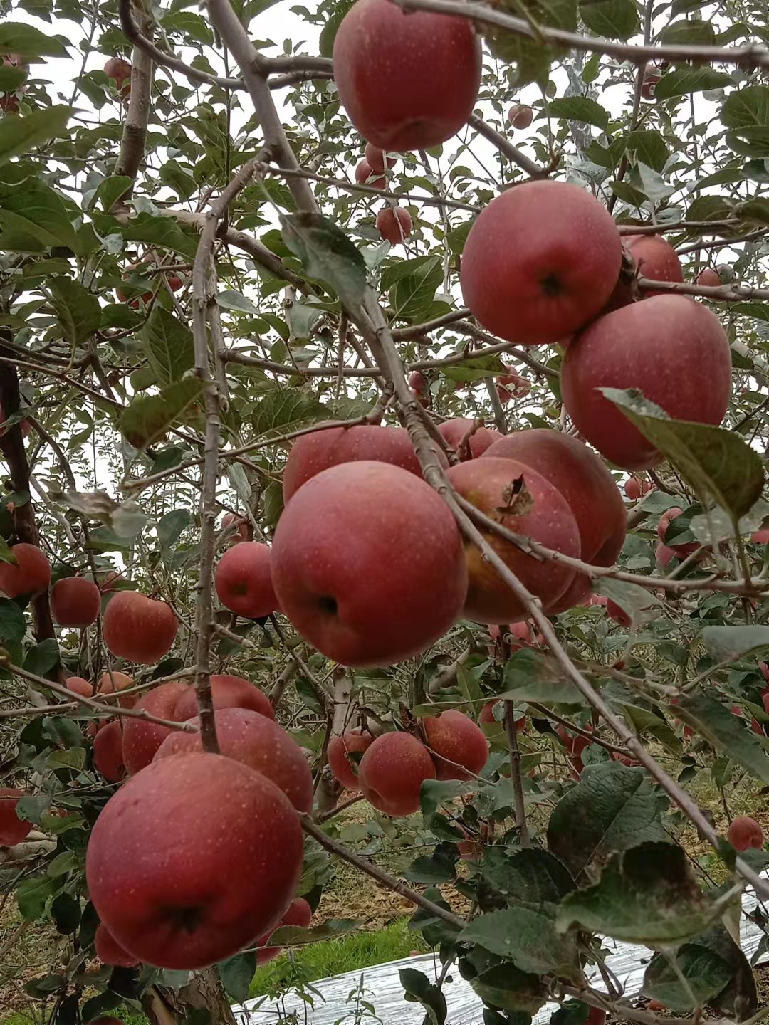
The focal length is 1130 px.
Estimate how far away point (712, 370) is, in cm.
60.4
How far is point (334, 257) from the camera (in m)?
0.522
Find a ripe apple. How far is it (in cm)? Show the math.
Location: (194, 861)
Opposite edges: (112, 933), (276, 787)
Size in pixels = √((276 − 112)² + (933 − 787)²) = 220 px
Physical size ≈ 9.8 cm
Distance = focal length × physical size / size in pixels = 1130 × 9.8 / 220 = 50.3 cm
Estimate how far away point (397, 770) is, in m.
1.018
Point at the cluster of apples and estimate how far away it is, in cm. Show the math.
Location: (406, 761)
Opposite edges: (335, 775), (486, 744)
Size in pixels = √((486 − 335)² + (775 − 744)²) = 154 px
Physical size ≈ 14.7 cm
Distance = focal length × physical size / size in pixels = 1130 × 14.7 / 154 = 107.9 cm
